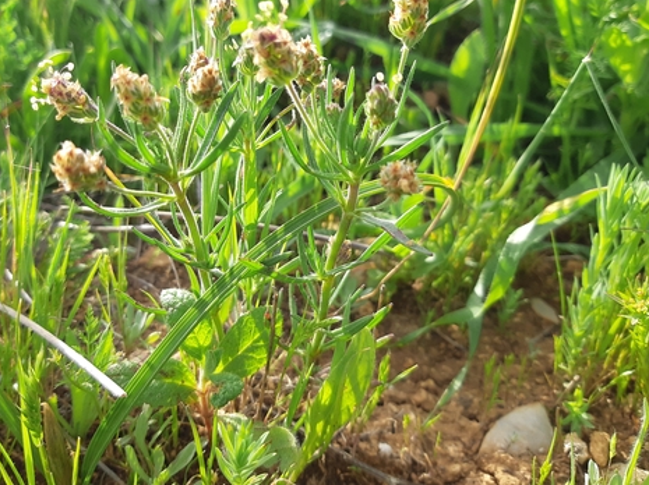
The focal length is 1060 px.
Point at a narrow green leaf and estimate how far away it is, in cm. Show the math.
Position in the image: (187, 326)
Edge pixels: (81, 477), (330, 198)
Span in the image = sqrt((330 - 81)**2 + (477 - 198)**2) = 374 px
Physical span ~ 7.2 cm
Distance = focal length * physical span / span in the image = 1060 * 7.2 / 374 = 20.4 cm
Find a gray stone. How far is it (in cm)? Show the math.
Position in the image: (521, 432)
Edge pixels: (480, 446), (550, 424)
Span in the image = sqrt((550 - 480)**2 + (446 - 424)**2) = 73 px
Physical span ~ 1.6 cm
Distance = focal length * physical span / span in the image = 1060 * 1.6 / 73 = 23.2 cm
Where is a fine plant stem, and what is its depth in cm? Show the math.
Position in the image: (331, 266)
Edge pixels: (310, 360), (355, 183)
Span in the image = sqrt((355 - 310)**2 + (360 - 183)**2) = 183 px
Physical span ~ 3.6 cm
Distance = focal length * physical span / span in the image = 1060 * 3.6 / 183 = 20.9 cm
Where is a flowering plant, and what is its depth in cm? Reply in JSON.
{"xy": [247, 211], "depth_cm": 22.1}
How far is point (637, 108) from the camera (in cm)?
29.9
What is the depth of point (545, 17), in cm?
32.9
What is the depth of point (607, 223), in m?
0.235
